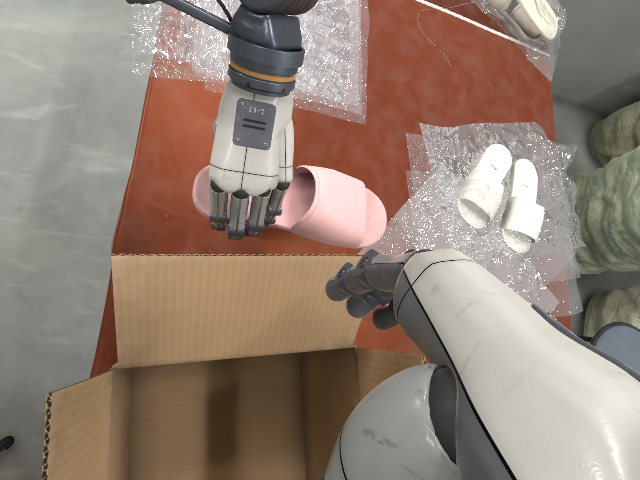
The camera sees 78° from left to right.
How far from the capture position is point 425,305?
114 millimetres

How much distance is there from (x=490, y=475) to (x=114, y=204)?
133.5 centimetres

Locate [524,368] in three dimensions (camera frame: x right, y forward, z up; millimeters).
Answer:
(40, 77, -25)

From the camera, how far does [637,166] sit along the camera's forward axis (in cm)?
140.9

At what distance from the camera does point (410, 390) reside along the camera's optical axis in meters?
0.093

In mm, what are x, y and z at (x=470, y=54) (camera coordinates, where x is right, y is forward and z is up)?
(385, 1016, 475)

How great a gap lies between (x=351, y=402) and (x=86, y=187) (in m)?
1.085

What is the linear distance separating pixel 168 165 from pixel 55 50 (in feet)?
3.038

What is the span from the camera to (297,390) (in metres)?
0.685

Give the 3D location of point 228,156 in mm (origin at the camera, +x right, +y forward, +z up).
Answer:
(-82, 355, 75)

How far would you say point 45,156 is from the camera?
3.870 ft

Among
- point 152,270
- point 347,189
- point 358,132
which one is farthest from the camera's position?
point 358,132

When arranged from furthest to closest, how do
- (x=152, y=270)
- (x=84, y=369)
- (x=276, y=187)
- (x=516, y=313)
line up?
1. (x=84, y=369)
2. (x=276, y=187)
3. (x=152, y=270)
4. (x=516, y=313)

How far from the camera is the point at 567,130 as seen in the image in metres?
2.064

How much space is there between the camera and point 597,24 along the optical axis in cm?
159.8

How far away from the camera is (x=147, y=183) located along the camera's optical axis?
26.40 inches

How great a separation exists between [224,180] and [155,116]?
0.426 metres

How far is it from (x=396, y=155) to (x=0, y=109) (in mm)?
1158

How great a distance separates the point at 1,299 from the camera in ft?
3.518

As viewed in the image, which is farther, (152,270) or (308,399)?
(308,399)

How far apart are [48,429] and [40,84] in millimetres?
1312

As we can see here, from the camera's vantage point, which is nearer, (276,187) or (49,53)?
(276,187)

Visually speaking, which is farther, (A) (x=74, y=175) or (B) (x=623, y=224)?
(B) (x=623, y=224)
